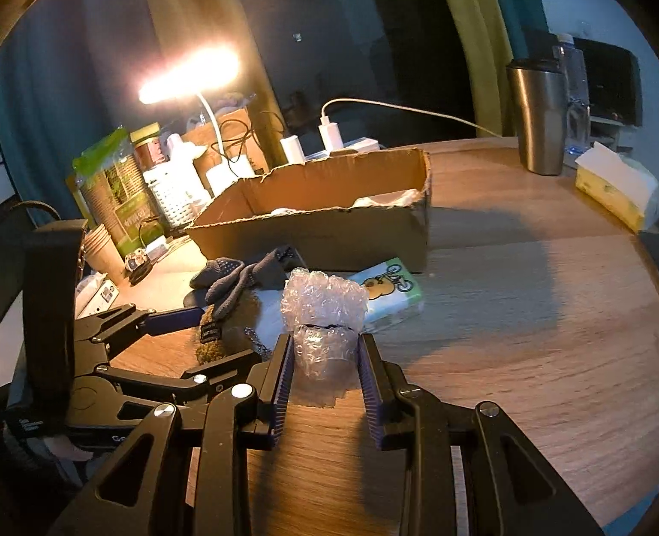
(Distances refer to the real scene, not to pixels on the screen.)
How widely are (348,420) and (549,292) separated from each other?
174 mm

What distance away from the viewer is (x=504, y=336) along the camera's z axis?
14.3cm

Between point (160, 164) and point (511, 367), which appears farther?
point (160, 164)

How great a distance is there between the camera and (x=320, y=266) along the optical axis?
0.246 meters

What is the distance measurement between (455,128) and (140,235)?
1.020 m

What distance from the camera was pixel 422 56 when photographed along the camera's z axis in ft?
2.233

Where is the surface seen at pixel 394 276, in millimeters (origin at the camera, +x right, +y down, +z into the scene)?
(46, 6, 182)

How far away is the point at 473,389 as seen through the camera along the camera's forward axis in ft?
0.414

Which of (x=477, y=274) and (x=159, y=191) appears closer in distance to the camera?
(x=477, y=274)

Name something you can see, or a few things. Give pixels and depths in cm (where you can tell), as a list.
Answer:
- steel tumbler (539, 120)
- lit desk lamp (191, 77): 27.7 cm

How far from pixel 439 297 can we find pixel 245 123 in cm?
48.5

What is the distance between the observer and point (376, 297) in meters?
0.173

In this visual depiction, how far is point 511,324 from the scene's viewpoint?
0.147 meters

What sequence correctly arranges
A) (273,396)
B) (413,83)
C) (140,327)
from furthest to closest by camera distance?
1. (413,83)
2. (140,327)
3. (273,396)

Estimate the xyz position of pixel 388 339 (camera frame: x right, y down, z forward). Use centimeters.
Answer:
(4.1, 4.9, 17.3)

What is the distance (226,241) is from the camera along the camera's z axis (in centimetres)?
26.3

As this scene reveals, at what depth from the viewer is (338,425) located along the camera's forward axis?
13.7 cm

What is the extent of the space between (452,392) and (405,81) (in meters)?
1.013
